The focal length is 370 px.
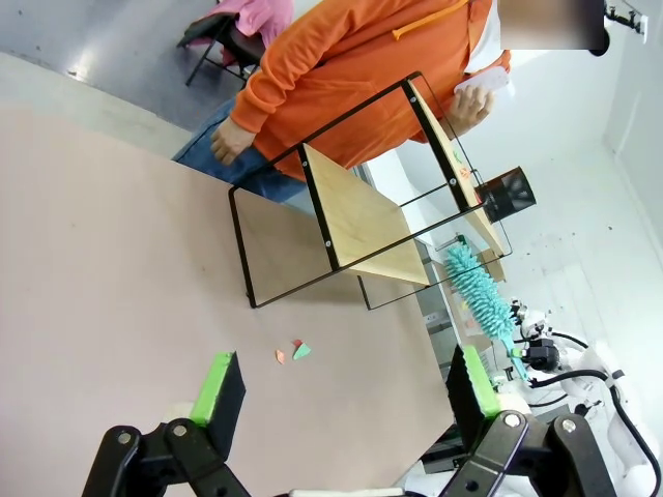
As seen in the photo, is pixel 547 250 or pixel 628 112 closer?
pixel 628 112

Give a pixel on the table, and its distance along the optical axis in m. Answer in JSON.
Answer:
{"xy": [114, 259], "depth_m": 0.383}

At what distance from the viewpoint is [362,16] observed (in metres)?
0.519

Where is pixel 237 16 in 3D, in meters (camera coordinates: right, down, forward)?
(-0.564, -1.401, 1.706)

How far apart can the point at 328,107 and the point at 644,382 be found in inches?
153.50

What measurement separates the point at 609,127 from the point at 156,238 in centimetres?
420.1

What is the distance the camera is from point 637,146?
258.8 centimetres

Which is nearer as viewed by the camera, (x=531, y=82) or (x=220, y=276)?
(x=220, y=276)

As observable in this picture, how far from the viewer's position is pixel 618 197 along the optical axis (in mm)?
3094

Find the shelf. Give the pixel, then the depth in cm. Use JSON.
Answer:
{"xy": [357, 213], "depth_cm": 61.7}

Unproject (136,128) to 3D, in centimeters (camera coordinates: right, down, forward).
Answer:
(-103.2, -70.4, 162.3)

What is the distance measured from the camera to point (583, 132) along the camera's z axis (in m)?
3.071

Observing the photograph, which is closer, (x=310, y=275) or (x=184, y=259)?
(x=184, y=259)

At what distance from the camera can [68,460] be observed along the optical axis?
23.9 centimetres

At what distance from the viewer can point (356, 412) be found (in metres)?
0.664

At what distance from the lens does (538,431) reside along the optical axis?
0.306ft

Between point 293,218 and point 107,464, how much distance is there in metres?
0.723

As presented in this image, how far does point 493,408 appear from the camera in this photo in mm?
103

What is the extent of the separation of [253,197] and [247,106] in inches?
6.77
